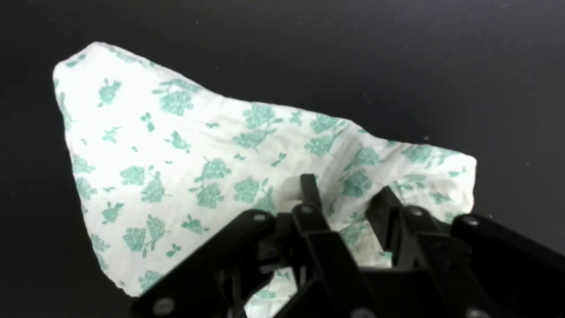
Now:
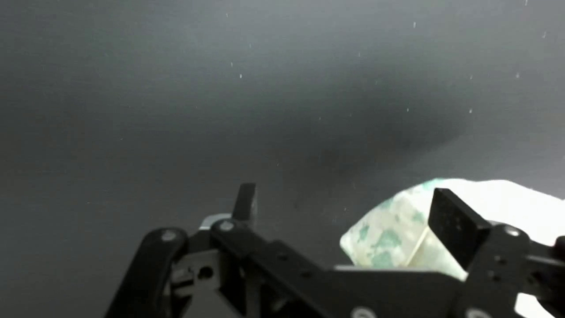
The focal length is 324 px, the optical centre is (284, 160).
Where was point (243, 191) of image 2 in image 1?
on the gripper
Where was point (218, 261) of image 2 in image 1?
on the gripper
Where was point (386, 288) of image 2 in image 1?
on the gripper
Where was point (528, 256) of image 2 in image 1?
on the gripper
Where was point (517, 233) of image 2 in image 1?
on the gripper
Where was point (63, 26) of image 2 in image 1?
out of view
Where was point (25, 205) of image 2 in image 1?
out of view
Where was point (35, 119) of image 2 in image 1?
out of view
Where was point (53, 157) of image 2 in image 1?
out of view
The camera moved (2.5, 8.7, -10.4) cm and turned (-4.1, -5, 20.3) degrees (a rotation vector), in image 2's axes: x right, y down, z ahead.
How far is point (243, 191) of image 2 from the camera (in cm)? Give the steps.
Same point in image 1: it moves with the camera, so can't triangulate
Depth by eye ≈ 14.6 cm
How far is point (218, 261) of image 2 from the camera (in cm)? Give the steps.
Same point in image 1: it moves with the camera, so can't triangulate
Depth by eye ≈ 11.3 cm
